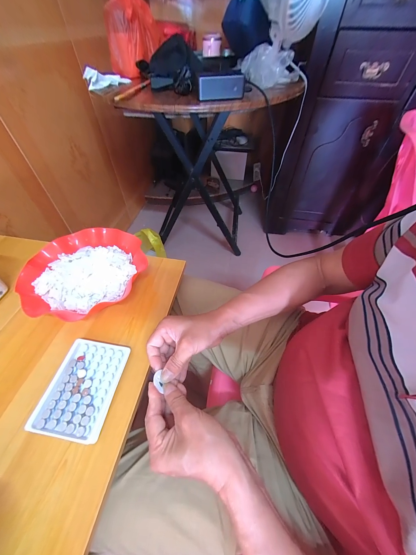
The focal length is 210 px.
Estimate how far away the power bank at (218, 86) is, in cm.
56.1
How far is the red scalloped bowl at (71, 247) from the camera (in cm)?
43.5
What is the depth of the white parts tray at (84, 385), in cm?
32.7
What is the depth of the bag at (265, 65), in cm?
65.2
